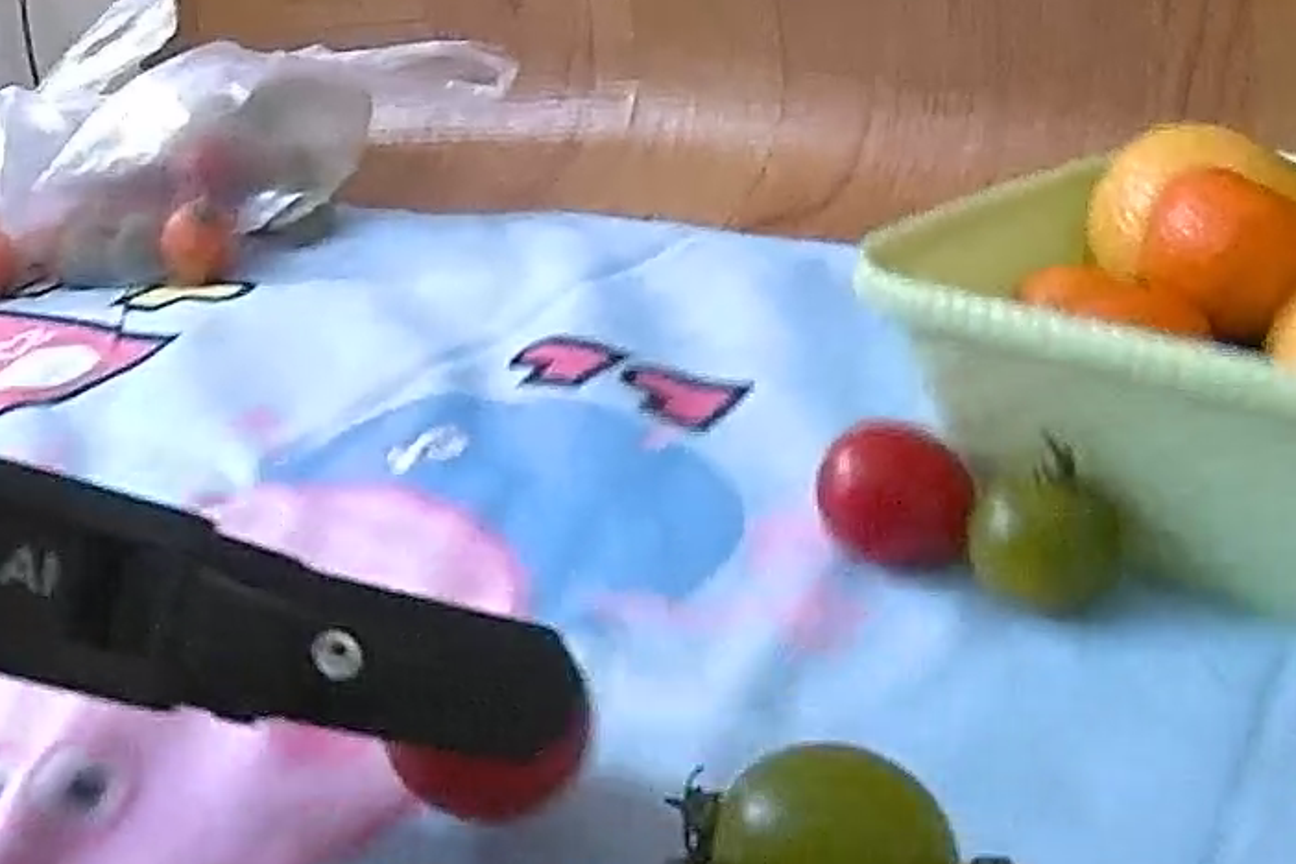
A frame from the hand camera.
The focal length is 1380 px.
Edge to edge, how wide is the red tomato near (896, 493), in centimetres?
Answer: 2.9 cm.
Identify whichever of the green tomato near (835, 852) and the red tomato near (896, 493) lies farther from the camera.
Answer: The red tomato.
